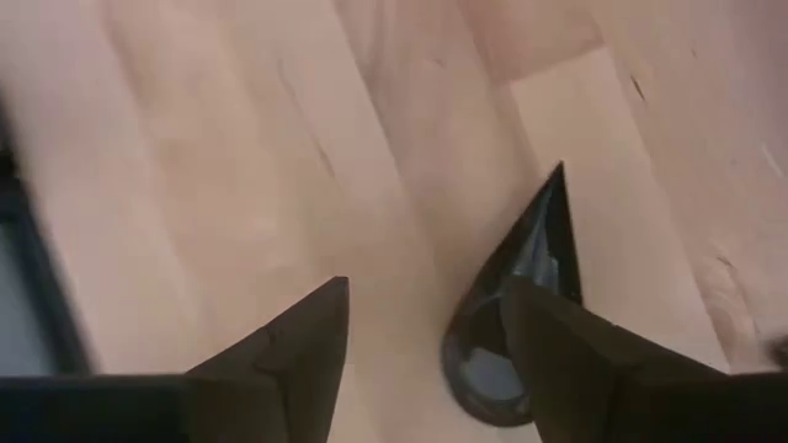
Q: Could you estimate how far the small teardrop plate at x=531, y=266 is from the fingertips of the gripper (centimeters)?
A: 5.3
